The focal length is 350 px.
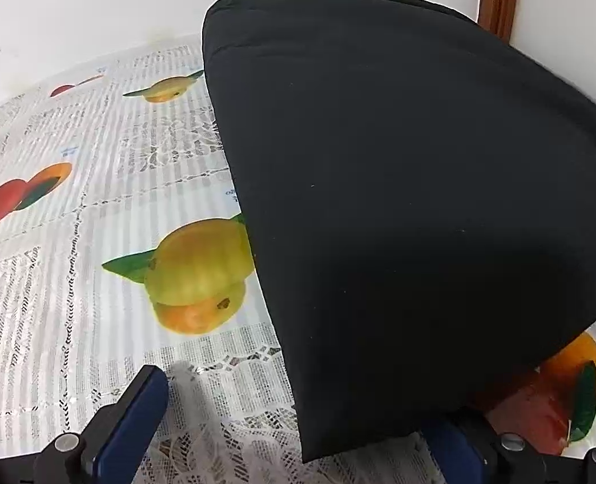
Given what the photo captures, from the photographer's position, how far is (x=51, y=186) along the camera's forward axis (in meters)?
0.206

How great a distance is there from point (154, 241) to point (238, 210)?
4.6 cm

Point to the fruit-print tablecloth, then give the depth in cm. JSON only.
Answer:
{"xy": [8, 326], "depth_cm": 12.9}

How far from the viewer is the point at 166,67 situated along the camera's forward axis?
14.32 inches

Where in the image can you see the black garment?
[436,200]

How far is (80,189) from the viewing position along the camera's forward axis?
0.201 meters

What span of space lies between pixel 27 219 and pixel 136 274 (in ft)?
0.368

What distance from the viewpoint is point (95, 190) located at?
19.8cm

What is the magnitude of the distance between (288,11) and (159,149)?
0.509ft

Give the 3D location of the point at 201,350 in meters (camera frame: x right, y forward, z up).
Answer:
(-0.037, 0.127, -0.041)

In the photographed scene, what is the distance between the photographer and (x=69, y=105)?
0.312 meters

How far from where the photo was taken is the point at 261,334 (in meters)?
0.132

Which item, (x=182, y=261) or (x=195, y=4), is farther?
(x=195, y=4)

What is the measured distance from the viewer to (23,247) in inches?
6.50

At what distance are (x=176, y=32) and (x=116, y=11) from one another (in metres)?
0.104

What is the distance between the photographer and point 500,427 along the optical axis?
100 millimetres

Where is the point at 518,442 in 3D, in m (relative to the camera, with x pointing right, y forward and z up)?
(0.056, 0.064, -0.048)

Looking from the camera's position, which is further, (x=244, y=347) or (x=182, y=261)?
(x=182, y=261)

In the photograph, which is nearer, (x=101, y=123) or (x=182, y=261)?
(x=182, y=261)
